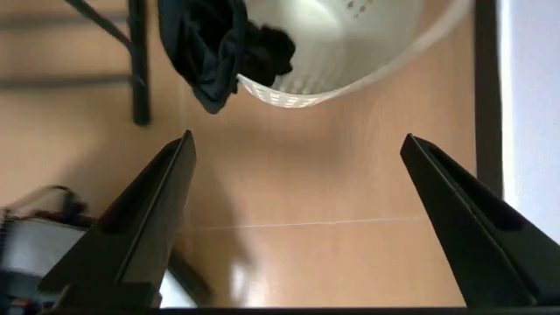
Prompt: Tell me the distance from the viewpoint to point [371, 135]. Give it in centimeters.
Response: 77.5 cm.

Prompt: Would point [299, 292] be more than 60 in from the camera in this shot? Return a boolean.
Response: False

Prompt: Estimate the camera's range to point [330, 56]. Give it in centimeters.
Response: 75.5 cm.

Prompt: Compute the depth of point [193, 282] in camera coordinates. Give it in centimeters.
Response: 76.3 cm.

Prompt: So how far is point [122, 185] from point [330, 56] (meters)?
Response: 0.665 m.

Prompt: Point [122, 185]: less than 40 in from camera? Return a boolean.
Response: True

